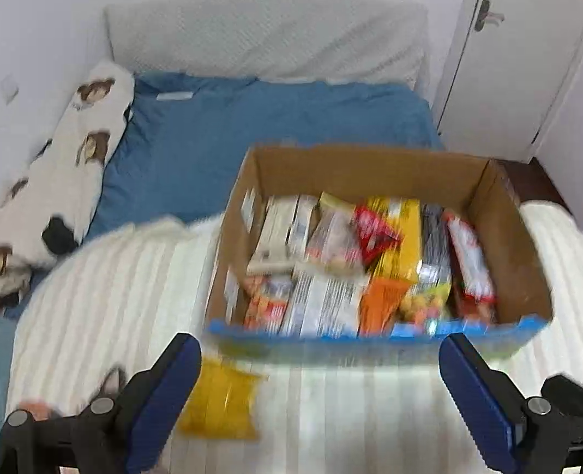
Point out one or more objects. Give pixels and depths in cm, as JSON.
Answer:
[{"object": "bear-print pillow", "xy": [60, 183], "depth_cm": 86.4}, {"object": "yellow packet", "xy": [221, 404], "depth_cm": 30.4}, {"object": "blue sheet", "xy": [262, 129], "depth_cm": 118.2}, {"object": "striped blanket", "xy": [370, 423], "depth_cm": 29.7}, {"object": "cardboard box", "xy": [506, 227], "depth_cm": 35.2}, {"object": "white door", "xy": [533, 9], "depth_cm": 107.9}]

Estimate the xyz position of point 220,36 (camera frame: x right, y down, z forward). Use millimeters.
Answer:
(-340, -906, 1302)

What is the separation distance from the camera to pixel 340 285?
339mm

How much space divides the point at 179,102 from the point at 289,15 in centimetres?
61.4

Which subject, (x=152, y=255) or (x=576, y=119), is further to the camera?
(x=576, y=119)

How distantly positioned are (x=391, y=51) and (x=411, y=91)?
0.704 ft

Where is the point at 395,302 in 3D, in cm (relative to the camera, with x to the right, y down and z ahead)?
(11.0, 7.0, 33.9)

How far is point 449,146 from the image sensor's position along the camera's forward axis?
1.873 metres

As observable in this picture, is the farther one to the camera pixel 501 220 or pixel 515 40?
pixel 515 40

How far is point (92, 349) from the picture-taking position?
1.123 ft

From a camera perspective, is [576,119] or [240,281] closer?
[240,281]

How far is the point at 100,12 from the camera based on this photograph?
3.646 ft

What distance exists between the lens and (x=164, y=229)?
1.627 ft

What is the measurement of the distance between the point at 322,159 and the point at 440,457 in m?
0.382

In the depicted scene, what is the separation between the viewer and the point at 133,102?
1.256m

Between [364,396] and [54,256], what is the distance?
837 millimetres

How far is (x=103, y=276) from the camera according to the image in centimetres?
40.3

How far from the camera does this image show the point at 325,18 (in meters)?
1.242
